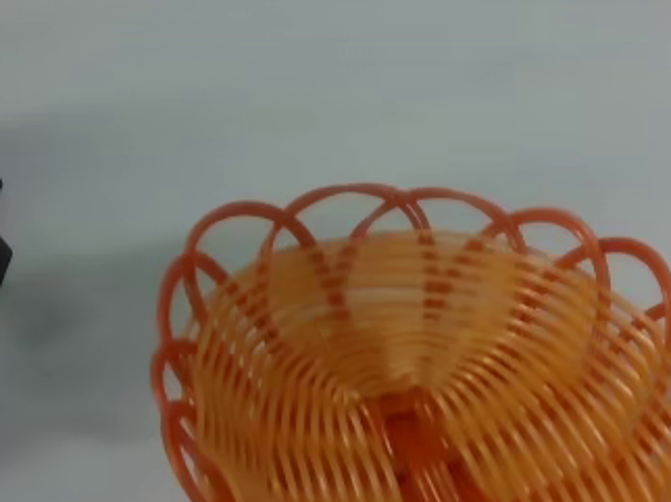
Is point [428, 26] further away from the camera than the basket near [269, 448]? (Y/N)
Y

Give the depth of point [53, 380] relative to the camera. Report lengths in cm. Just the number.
33.9

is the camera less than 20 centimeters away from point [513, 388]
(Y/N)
N

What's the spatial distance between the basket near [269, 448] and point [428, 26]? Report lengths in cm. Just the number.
33.3

